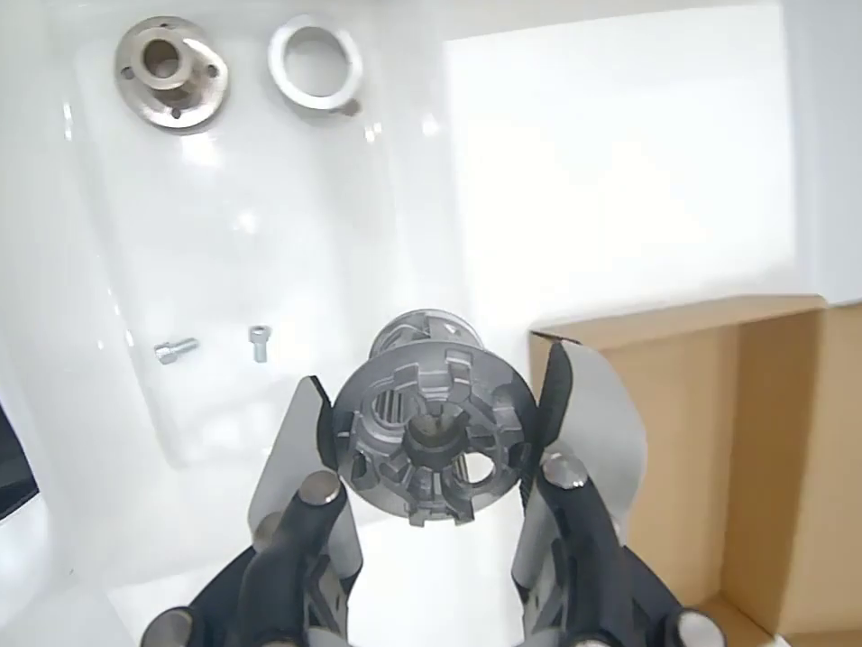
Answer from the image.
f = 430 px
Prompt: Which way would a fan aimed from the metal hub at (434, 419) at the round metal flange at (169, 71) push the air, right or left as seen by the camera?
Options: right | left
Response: left

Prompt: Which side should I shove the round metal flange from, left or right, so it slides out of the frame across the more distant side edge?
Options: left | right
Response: left

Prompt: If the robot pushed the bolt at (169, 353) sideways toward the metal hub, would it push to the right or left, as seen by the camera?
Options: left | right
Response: right

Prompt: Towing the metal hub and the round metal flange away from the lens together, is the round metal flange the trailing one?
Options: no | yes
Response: no

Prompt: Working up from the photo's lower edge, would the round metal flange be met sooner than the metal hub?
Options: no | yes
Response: no

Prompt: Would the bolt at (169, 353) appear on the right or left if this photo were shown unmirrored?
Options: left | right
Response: left

